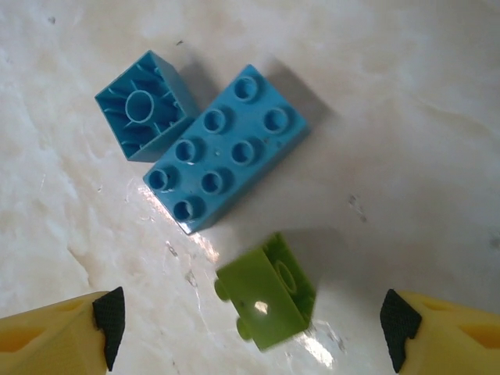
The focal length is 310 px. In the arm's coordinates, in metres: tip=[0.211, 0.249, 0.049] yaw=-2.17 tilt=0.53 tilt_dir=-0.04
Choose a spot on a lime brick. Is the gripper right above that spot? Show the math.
Lime brick: at (266, 301)
Spot straight below the gripper: (260, 297)
Offset right in the image ≈ 0.002 m
Offset up in the image ≈ -0.001 m
Image right, in the arm's axes = (cos(yaw), sin(yaw)) = (cos(-2.17), sin(-2.17)) = (-0.564, -0.826)
Image up, in the arm's axes = (-sin(yaw), cos(yaw)) = (0.826, -0.564)
Move = offset right × image right + offset up × image up = 0.002 × (-0.564, -0.826) + (-0.001) × (0.826, -0.564) = (-0.002, -0.001) m
New position = tip + move = (0.211, 0.249) + (-0.002, -0.001) = (0.209, 0.248) m
Length of the move = √((-0.002)² + (-0.001)²) = 0.002 m
Lined up (within 0.02 m)? 0.002 < 0.02, so yes
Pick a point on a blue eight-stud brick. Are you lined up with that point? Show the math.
Blue eight-stud brick: at (226, 148)
Spot straight below the gripper: (260, 297)
Offset right in the image ≈ -0.016 m
Offset up in the image ≈ 0.051 m
Image right, in the arm's axes = (cos(yaw), sin(yaw)) = (cos(-2.17), sin(-2.17)) = (-0.564, -0.826)
Image up, in the arm's axes = (-sin(yaw), cos(yaw)) = (0.826, -0.564)
Move = offset right × image right + offset up × image up = -0.016 × (-0.564, -0.826) + 0.051 × (0.826, -0.564) = (0.051, -0.016) m
New position = tip + move = (0.211, 0.249) + (0.051, -0.016) = (0.262, 0.233) m
Length of the move = √(0.051² + (-0.016)²) = 0.053 m
Lined up (within 0.02 m)? 0.053 ≥ 0.02, so no
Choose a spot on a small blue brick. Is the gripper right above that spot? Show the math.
Small blue brick: at (144, 105)
Spot straight below the gripper: (260, 297)
Offset right in the image ≈ -0.052 m
Offset up in the image ≈ 0.071 m
Image right, in the arm's axes = (cos(yaw), sin(yaw)) = (cos(-2.17), sin(-2.17)) = (-0.564, -0.826)
Image up, in the arm's axes = (-sin(yaw), cos(yaw)) = (0.826, -0.564)
Move = offset right × image right + offset up × image up = -0.052 × (-0.564, -0.826) + 0.071 × (0.826, -0.564) = (0.088, 0.003) m
New position = tip + move = (0.211, 0.249) + (0.088, 0.003) = (0.299, 0.252) m
Length of the move = √(0.088² + 0.003²) = 0.088 m
Lined up (within 0.02 m)? 0.088 ≥ 0.02, so no
